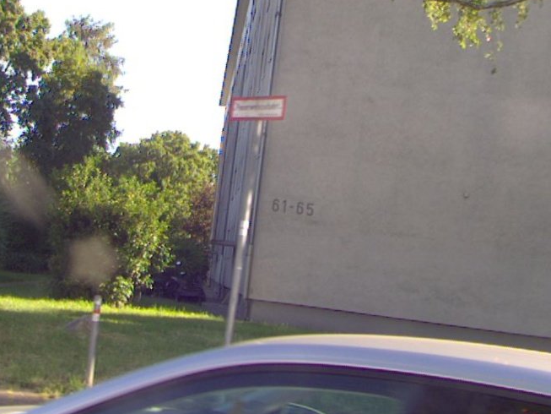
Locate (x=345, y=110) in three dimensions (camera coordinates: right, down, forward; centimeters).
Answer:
(165, -226, 2096)

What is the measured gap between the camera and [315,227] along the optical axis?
67.9 feet

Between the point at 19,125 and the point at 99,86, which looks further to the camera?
the point at 99,86

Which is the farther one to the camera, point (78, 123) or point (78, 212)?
point (78, 123)

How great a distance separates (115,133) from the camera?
203 ft

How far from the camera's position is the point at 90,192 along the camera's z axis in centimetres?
1905

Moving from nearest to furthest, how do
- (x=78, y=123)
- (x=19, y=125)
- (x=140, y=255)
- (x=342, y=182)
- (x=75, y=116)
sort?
(x=140, y=255) < (x=342, y=182) < (x=19, y=125) < (x=78, y=123) < (x=75, y=116)

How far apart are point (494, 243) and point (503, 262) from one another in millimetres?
486

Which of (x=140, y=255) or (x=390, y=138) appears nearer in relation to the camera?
(x=140, y=255)

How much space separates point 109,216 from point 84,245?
96 cm

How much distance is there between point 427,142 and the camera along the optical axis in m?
21.1

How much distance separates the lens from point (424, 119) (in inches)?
833

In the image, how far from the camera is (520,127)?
70.2 ft

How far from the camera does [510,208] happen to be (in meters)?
21.2

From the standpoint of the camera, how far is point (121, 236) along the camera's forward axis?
62.1 ft

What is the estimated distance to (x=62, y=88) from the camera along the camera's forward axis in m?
49.7

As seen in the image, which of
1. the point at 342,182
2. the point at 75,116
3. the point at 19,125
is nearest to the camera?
the point at 342,182

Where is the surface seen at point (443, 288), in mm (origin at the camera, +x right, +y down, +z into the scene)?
(4066, 1955, 20916)

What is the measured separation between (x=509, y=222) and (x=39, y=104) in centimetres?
2999

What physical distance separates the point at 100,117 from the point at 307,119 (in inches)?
1426

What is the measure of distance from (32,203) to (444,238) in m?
26.7

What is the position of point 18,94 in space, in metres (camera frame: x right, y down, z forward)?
(-13.76, -5.77, 43.82)

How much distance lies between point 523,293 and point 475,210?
90.1 inches
